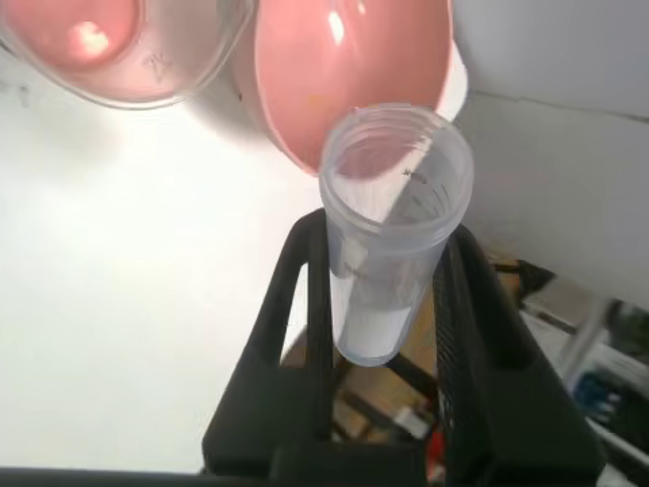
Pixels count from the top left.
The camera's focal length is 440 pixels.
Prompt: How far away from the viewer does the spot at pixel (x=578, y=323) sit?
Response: Approximately 215.1 cm

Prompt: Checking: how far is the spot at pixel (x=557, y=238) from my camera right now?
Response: Approximately 58.3 cm

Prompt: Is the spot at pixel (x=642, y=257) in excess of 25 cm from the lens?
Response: Yep

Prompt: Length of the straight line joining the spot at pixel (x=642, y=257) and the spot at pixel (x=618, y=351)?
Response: Approximately 236.7 cm

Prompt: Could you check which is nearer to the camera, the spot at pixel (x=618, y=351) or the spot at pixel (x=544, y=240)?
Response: The spot at pixel (x=544, y=240)

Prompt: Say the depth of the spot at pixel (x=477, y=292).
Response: Approximately 9.4 cm

